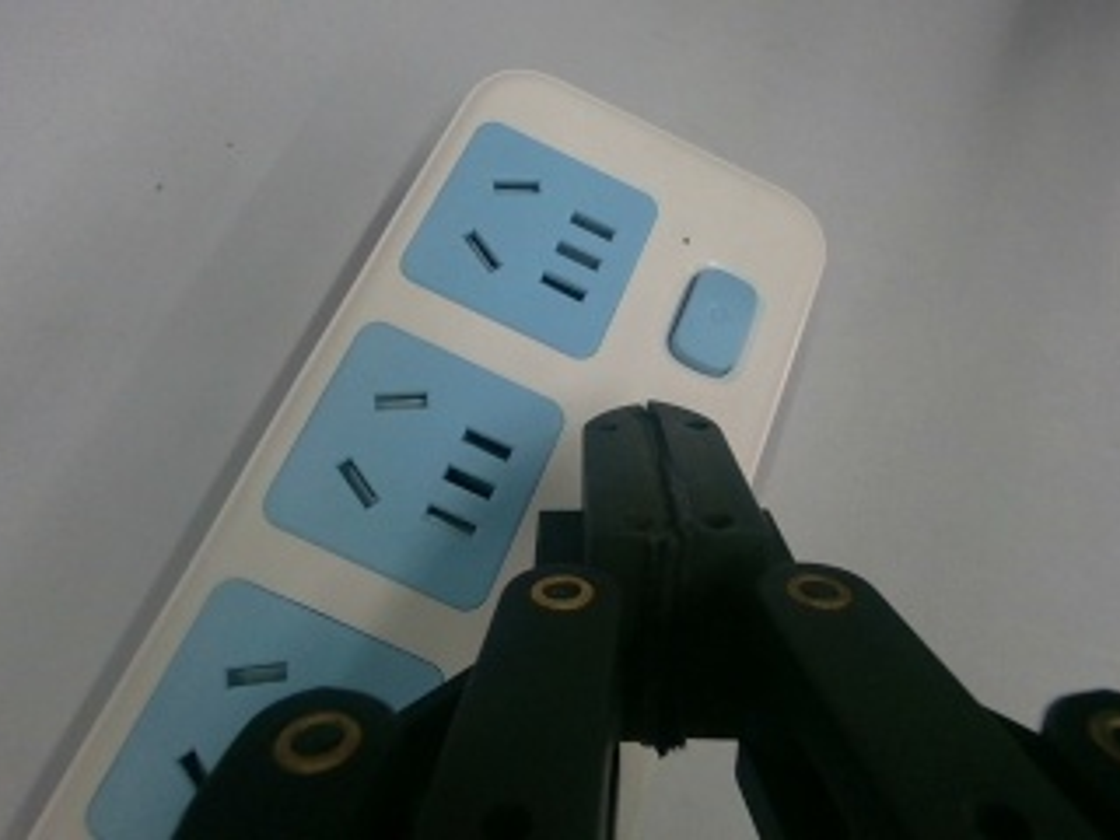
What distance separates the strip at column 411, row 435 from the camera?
4.5 in
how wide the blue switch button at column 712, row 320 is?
0.5 in
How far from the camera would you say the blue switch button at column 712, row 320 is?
5.0 in
